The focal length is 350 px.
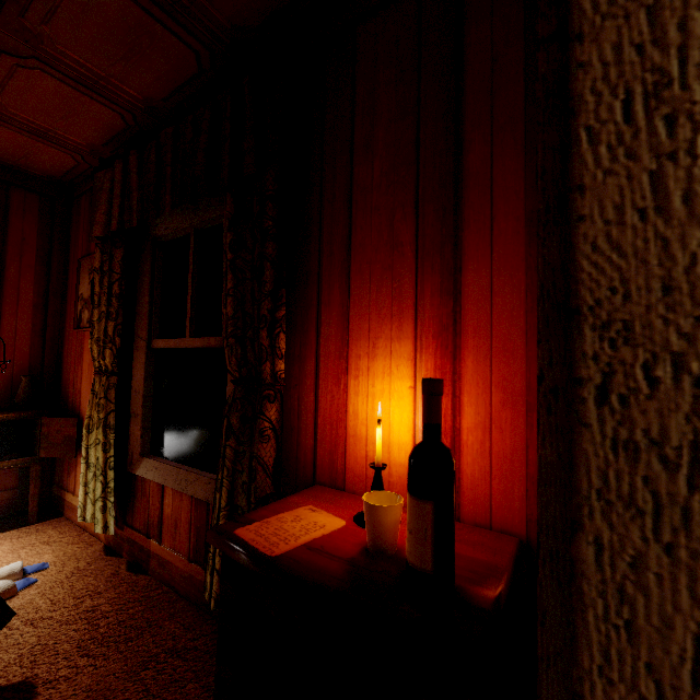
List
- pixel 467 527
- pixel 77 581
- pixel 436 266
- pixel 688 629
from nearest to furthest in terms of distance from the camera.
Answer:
1. pixel 688 629
2. pixel 467 527
3. pixel 436 266
4. pixel 77 581

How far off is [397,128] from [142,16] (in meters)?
1.37

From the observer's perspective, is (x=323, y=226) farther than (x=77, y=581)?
No

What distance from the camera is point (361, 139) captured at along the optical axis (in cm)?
146

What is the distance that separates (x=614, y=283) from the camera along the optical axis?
415mm

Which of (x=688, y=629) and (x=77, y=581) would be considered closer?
(x=688, y=629)

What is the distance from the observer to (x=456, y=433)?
3.86 feet

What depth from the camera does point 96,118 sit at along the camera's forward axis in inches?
91.5

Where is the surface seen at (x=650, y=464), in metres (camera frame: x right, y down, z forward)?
(0.33, 0.13, 0.39)

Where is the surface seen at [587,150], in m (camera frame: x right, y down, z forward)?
(0.30, -0.25, 0.44)

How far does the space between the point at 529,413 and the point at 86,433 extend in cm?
273

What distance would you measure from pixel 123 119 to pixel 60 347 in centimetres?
209

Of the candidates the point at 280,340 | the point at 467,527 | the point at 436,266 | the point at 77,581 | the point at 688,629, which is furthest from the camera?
the point at 77,581

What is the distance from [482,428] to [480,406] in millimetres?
70

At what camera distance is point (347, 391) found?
1.43 m

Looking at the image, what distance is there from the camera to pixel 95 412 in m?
2.40

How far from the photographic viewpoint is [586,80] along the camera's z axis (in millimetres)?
442

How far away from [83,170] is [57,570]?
3.03 metres

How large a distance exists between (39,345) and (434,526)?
3.81 m

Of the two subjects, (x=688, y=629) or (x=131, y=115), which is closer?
(x=688, y=629)

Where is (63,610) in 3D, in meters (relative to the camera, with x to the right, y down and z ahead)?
(-1.51, 1.38, 1.85)

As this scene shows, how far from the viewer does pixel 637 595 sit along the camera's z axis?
39 centimetres

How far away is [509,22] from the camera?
116 cm
